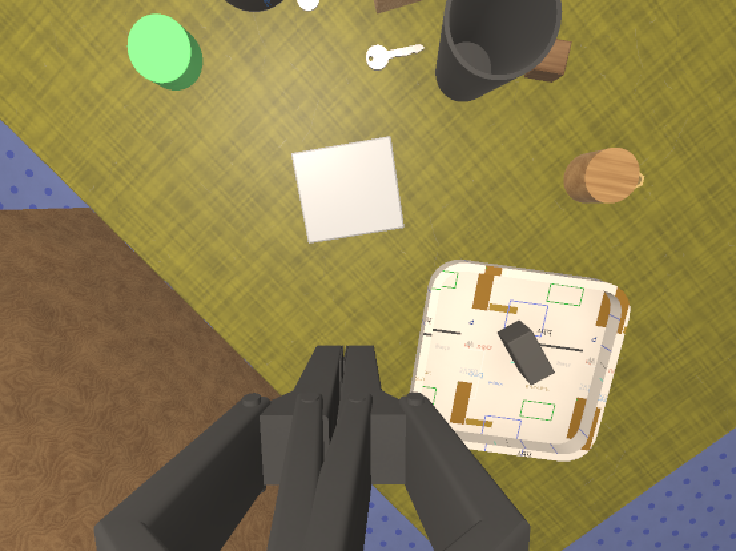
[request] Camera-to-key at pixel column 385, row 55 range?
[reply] 33.1 centimeters
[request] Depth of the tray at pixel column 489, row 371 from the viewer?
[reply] 38.1 centimeters
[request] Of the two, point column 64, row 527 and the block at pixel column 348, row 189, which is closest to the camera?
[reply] The block at pixel column 348, row 189
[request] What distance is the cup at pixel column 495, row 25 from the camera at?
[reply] 29.6 centimeters
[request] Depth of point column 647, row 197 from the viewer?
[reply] 35.2 centimeters
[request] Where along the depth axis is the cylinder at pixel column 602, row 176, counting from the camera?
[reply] 31.4 centimeters
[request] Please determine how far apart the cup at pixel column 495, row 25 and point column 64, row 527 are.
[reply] 67.7 centimeters
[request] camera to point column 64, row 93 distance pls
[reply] 34.4 centimeters
